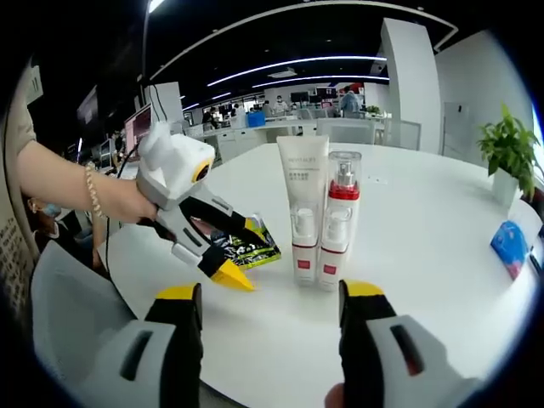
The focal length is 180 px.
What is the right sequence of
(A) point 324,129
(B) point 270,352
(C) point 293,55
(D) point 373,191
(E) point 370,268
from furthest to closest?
1. (C) point 293,55
2. (A) point 324,129
3. (D) point 373,191
4. (E) point 370,268
5. (B) point 270,352

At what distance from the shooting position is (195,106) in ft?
16.379

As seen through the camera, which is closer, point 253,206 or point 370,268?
point 370,268

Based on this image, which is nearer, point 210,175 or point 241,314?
point 241,314

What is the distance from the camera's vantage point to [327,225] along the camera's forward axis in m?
0.176

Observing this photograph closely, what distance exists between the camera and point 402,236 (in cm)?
26.9

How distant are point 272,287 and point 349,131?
46.78 inches

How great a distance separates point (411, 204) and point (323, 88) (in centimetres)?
496.0

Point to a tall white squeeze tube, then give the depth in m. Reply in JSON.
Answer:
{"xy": [303, 183], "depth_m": 0.211}

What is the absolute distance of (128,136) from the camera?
0.622 m

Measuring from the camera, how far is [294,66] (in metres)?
4.350

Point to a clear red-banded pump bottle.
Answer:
(342, 208)

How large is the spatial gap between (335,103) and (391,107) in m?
2.362

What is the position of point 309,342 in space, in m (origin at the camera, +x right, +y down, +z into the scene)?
(0.045, 0.159, 0.156)

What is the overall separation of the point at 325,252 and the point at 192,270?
9.10 inches

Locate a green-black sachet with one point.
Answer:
(255,246)

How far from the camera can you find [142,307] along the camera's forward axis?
8.01 inches

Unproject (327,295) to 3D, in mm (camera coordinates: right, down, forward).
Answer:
(77, 124, 210)

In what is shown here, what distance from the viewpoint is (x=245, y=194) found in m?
0.528

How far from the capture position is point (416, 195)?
379 mm
